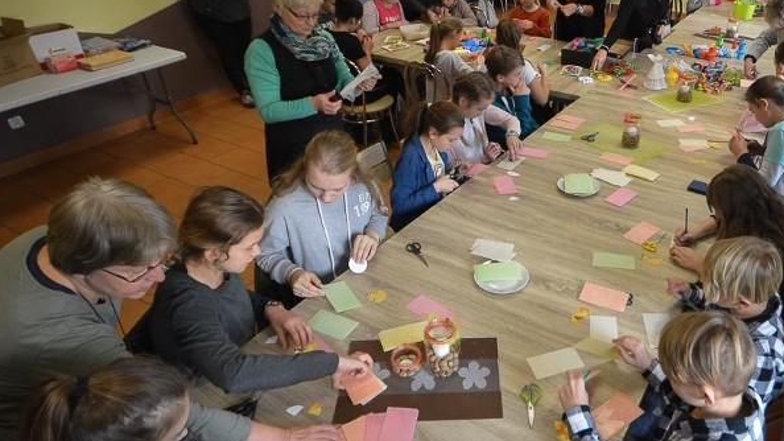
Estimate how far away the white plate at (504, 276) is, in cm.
199.7
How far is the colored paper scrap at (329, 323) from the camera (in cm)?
188.2
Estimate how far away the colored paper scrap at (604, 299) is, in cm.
195.5
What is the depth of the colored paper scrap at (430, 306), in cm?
192.9
